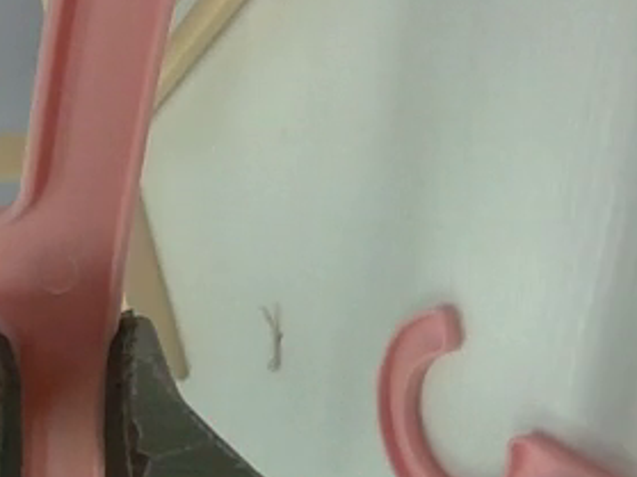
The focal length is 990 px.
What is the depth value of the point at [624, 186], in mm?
roughly 293 millimeters
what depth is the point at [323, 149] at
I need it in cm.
roughly 39.9 centimeters
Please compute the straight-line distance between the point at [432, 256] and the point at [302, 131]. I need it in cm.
roughly 8.5 centimeters
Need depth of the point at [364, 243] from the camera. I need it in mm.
roughly 384 millimeters
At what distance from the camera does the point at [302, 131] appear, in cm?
roughly 40.8 centimeters
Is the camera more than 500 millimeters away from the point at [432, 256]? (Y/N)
N
